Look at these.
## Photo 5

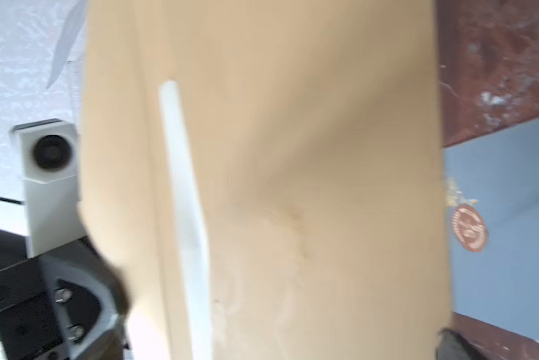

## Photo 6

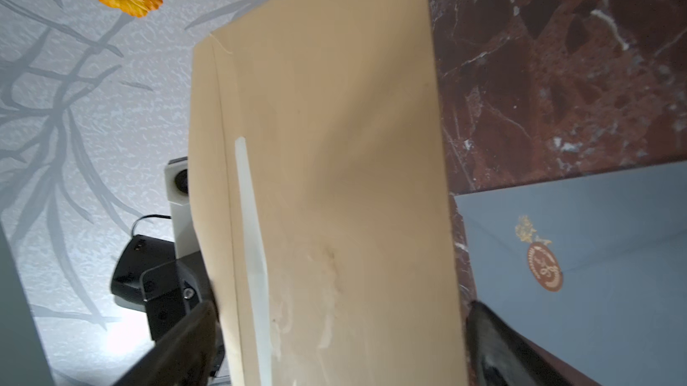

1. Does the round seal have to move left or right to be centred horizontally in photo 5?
left
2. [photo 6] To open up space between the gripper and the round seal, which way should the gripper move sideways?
left
